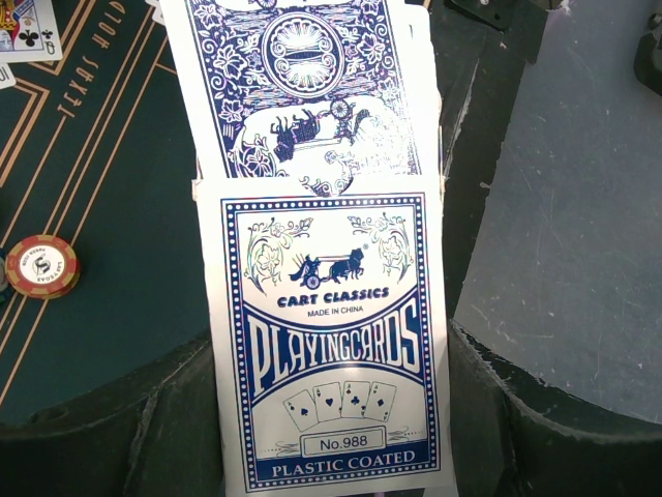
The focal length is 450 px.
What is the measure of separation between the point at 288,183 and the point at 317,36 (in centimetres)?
3.9

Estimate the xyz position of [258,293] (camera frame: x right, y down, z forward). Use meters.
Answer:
(-0.018, 0.011, 0.113)

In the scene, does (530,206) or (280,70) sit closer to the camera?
(280,70)

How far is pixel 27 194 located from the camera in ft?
1.09

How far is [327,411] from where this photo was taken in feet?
0.38

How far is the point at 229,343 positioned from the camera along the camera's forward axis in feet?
0.37

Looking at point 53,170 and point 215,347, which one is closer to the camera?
point 215,347

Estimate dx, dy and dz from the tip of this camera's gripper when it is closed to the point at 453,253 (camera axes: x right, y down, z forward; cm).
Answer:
(10.9, -2.1, 25.3)

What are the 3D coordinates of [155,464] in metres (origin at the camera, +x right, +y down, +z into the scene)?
(-0.030, 0.038, 0.079)

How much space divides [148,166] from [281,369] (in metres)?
0.29

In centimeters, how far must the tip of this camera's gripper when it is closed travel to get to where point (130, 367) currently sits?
24.9

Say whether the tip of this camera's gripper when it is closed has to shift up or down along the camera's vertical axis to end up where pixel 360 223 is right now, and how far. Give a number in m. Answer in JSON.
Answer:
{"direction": "up", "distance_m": 0.032}

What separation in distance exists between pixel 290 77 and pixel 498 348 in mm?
360

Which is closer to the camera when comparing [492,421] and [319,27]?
[492,421]

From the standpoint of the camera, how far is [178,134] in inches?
14.20

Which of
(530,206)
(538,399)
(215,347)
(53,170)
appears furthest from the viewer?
(530,206)

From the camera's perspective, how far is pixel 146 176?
35.2 centimetres

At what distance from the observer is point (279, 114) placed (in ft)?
0.37

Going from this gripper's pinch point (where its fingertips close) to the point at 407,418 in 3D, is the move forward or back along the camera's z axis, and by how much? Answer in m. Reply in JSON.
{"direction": "back", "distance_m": 0.029}

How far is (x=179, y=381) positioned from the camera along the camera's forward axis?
0.09 m

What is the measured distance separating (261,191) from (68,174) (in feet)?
0.95

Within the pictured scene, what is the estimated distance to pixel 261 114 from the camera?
113mm

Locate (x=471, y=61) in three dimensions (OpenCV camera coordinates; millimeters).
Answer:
(138, -184, 428)

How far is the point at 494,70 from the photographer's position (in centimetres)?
43.3

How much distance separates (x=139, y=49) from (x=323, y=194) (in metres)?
0.32

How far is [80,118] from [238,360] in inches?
12.24

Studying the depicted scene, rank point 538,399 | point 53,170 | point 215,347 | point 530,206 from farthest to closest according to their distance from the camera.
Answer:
point 530,206, point 53,170, point 215,347, point 538,399
